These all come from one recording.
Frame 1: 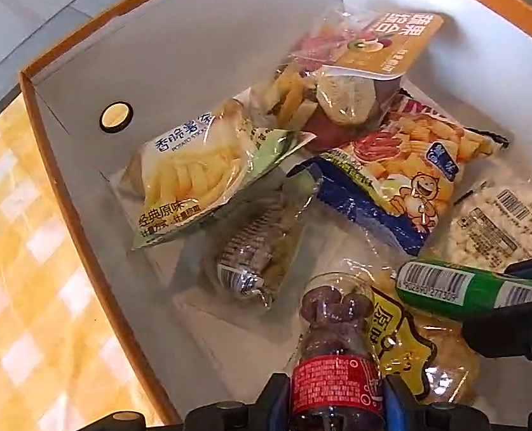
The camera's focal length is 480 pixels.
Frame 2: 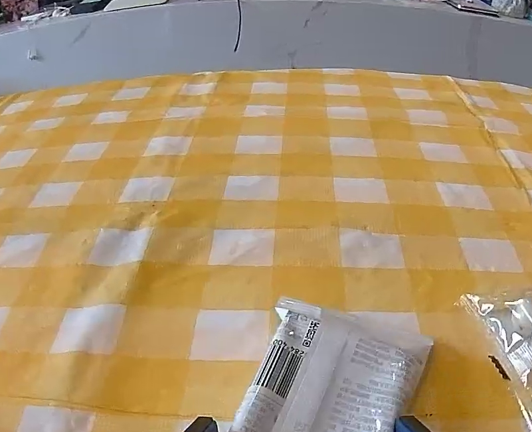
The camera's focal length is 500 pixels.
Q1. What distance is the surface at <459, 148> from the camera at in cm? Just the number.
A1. 33.0

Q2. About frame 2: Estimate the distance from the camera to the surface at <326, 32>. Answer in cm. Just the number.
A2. 139.2

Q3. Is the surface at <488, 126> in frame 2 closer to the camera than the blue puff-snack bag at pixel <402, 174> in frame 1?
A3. nope

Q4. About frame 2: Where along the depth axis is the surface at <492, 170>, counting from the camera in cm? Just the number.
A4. 30.5

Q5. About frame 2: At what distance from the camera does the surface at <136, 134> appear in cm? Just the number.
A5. 35.7

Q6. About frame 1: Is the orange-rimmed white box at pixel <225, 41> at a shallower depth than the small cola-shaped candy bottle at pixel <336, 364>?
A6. nope

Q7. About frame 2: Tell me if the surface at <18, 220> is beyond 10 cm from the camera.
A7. yep

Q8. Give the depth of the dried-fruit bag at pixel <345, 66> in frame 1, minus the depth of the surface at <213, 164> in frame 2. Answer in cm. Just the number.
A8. -8.9

